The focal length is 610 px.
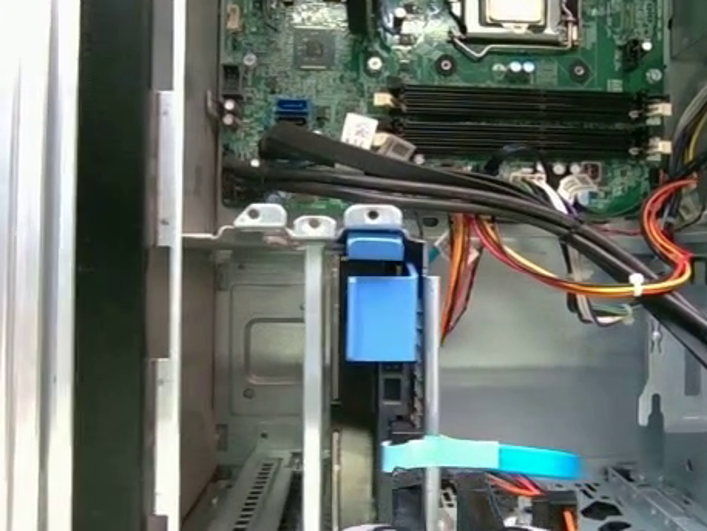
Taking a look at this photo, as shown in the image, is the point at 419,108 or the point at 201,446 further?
the point at 419,108

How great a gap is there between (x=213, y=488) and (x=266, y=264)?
0.12m

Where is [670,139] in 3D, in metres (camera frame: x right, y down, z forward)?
(0.176, -0.070, 0.324)

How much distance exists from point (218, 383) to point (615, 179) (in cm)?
24.7

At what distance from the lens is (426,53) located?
330 millimetres

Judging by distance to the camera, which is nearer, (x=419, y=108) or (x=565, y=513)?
(x=565, y=513)

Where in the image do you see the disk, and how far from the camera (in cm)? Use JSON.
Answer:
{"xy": [383, 318], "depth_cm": 18.8}

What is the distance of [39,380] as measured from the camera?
0.35 meters

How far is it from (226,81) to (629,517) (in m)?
0.30

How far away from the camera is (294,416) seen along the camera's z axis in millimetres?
341

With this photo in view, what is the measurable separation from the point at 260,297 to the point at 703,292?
23.3 centimetres

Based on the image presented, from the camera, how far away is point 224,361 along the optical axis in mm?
341

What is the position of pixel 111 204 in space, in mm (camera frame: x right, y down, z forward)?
(-65, -17, 171)

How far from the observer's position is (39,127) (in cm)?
34.7

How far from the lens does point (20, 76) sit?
1.139ft

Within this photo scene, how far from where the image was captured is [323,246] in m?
0.19

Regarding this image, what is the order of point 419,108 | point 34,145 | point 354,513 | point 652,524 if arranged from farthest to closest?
point 34,145 > point 419,108 > point 652,524 > point 354,513

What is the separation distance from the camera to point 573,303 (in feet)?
0.95

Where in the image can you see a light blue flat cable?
(482, 459)
